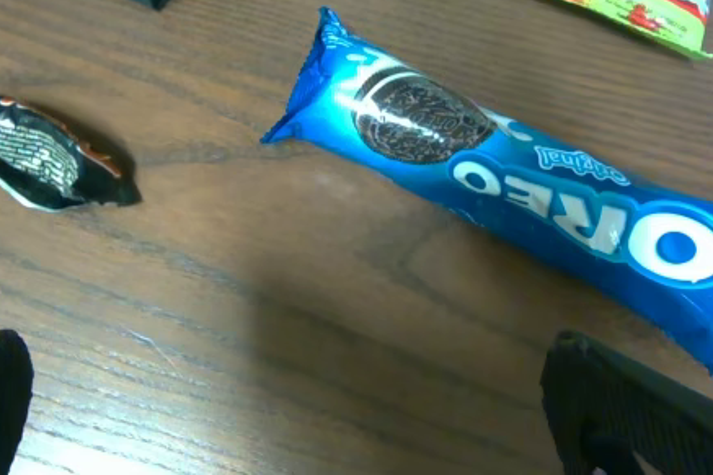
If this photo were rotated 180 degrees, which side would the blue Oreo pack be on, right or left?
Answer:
left
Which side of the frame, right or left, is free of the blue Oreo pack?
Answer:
left
